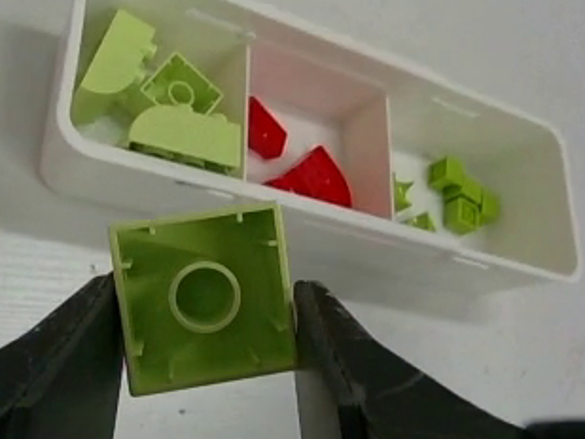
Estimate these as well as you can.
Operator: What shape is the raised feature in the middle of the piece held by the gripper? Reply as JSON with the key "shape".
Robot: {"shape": "ring"}
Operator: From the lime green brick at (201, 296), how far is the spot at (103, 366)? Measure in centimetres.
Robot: 2.6 cm
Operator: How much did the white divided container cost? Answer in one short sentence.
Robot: I can't tell its price from the photo.
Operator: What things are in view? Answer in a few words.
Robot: Gripper fingers, plastic bricks, divided container, pale surface
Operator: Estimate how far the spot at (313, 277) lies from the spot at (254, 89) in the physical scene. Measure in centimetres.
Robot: 10.2 cm
